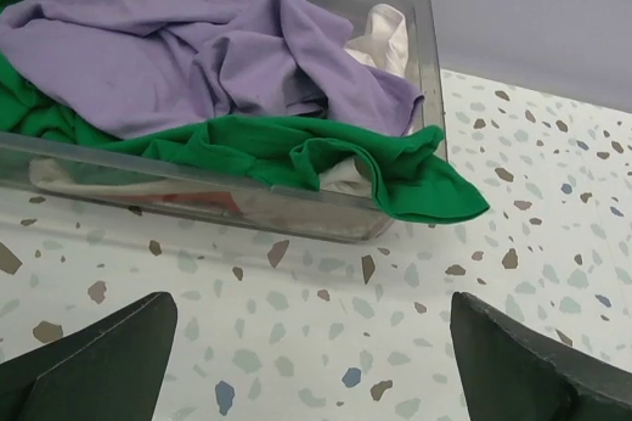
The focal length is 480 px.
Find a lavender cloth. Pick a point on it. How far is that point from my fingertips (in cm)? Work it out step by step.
Where the fingertips would meet: pixel (310, 302), depth ≈ 14.8 cm
Lavender cloth: pixel (147, 50), depth ≈ 37.4 cm
Forward = object depth - fingertip depth = 37.4 - 14.8 = 22.6 cm
Right of the fingertips ≈ -14.3 cm
Down from the fingertips ≈ -16.2 cm
Total distance = √(forward² + right² + down²) = √(22.6² + (-14.3)² + (-16.2)²) = 31.3 cm
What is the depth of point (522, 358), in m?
0.094
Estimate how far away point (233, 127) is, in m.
0.289
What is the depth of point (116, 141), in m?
0.338
